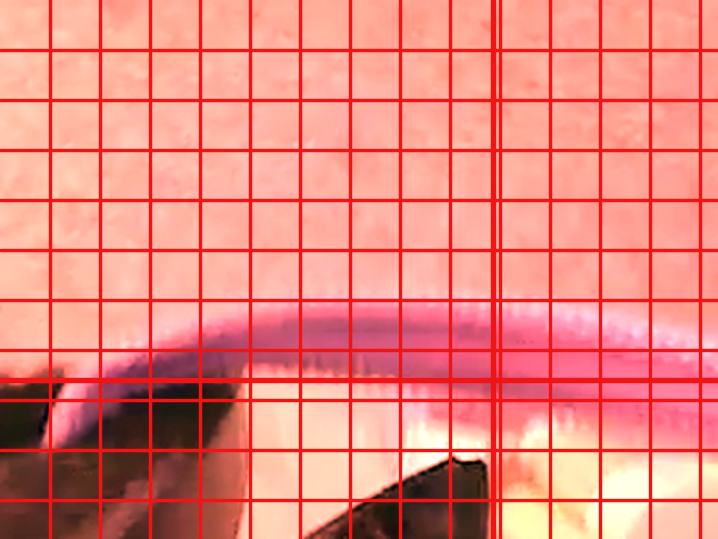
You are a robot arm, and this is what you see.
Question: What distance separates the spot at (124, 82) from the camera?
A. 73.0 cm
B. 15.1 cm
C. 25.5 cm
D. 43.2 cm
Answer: D. 43.2 cm

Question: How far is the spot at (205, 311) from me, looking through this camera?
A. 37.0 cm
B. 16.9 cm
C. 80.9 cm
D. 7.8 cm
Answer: A. 37.0 cm

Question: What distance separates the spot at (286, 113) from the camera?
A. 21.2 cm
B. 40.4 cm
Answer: B. 40.4 cm

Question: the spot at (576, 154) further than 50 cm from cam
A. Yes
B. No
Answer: B. No

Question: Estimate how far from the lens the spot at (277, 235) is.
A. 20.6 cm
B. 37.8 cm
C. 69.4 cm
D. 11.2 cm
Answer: B. 37.8 cm

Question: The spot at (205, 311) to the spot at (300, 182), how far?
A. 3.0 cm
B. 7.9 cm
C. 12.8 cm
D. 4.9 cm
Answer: D. 4.9 cm

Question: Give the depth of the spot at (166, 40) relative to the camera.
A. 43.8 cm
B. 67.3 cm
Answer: A. 43.8 cm

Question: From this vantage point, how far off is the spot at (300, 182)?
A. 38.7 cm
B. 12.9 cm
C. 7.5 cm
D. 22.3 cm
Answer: A. 38.7 cm

